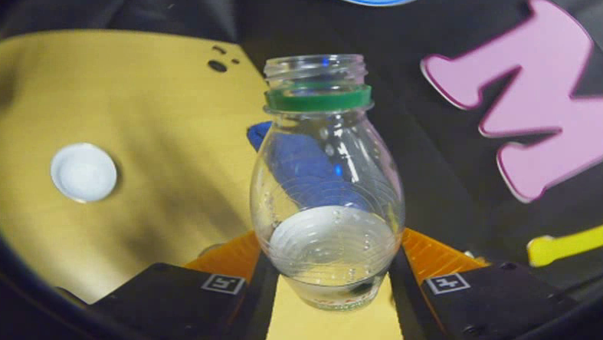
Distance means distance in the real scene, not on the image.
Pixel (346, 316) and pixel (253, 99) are 56.5 cm apart.
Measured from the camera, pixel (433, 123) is 35.6 cm away.
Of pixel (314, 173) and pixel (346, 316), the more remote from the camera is pixel (346, 316).
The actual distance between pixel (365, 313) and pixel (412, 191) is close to 32.0 cm.
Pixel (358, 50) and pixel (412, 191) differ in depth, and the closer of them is pixel (358, 50).
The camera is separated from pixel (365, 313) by 37.0 cm.
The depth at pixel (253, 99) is 51.8 cm.
